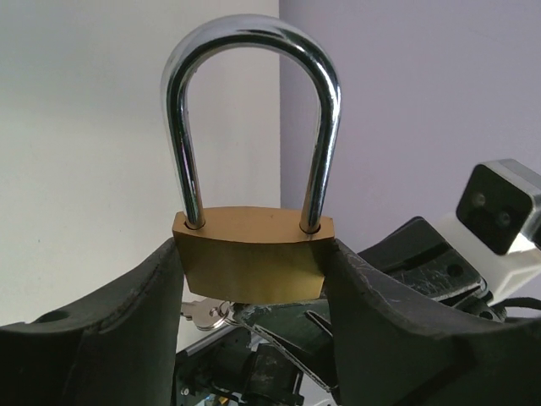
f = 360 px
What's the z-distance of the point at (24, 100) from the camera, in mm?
316mm
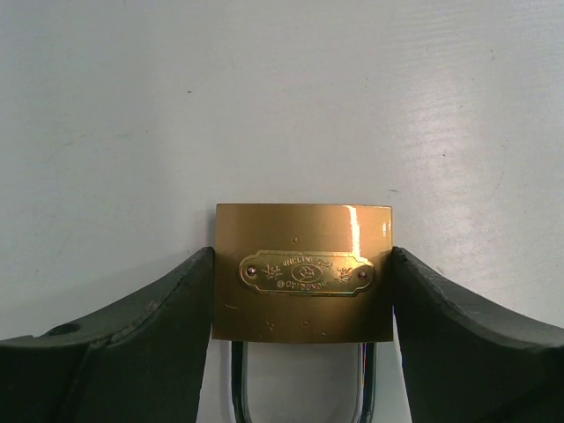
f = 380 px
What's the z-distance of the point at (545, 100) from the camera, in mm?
154mm
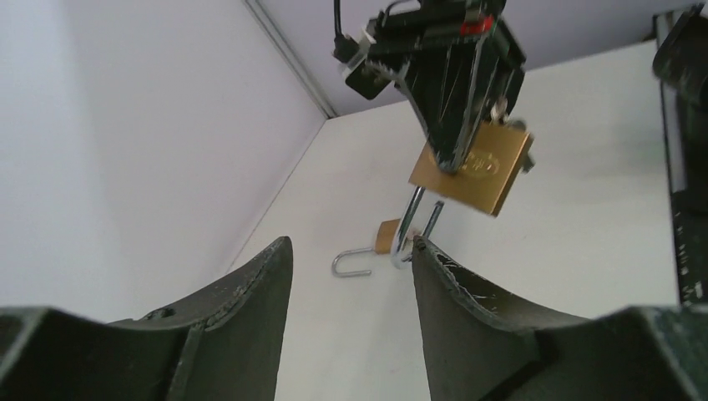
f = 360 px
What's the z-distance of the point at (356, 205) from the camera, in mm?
662mm
